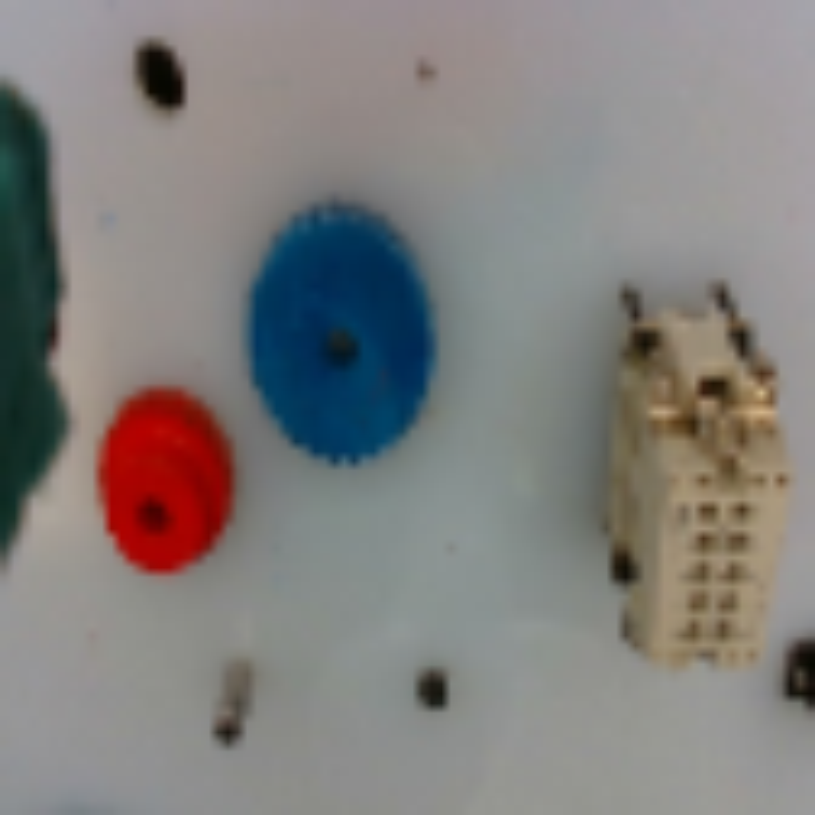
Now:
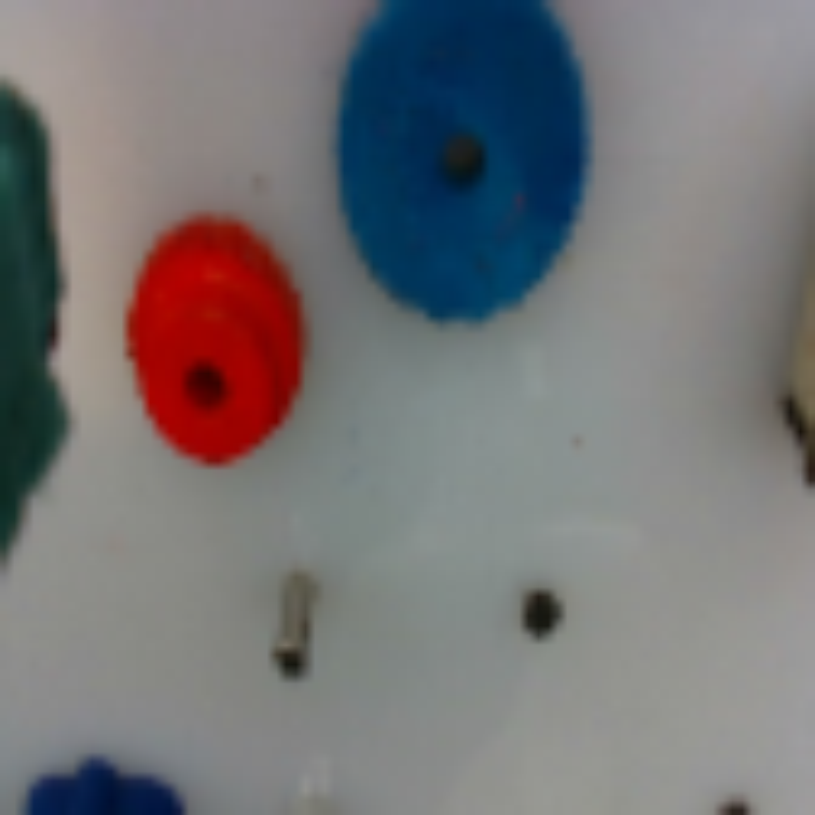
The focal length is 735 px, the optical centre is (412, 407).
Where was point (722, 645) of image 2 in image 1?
out of view
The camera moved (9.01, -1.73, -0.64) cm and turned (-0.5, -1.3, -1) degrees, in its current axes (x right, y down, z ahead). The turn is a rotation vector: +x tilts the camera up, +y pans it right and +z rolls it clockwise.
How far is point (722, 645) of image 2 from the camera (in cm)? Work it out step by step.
In image 1: out of view, so can't triangulate
Depth by eye ~ 34.7 cm
